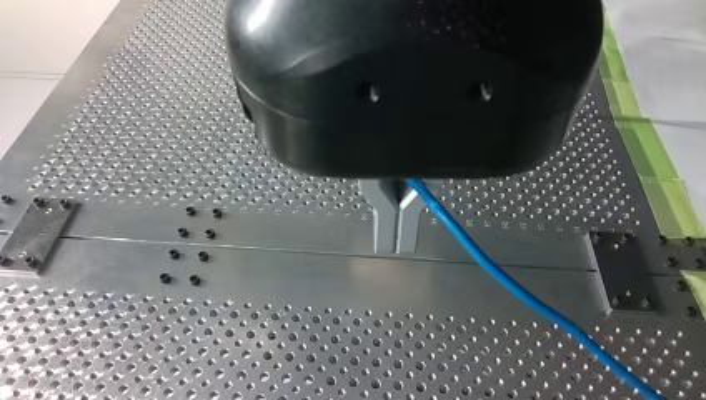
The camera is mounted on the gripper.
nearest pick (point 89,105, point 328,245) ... point 328,245
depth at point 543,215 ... 58.3 centimeters
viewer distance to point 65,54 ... 175.9 centimeters
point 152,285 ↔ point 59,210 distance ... 15.7 centimeters
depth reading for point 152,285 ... 51.2 centimeters
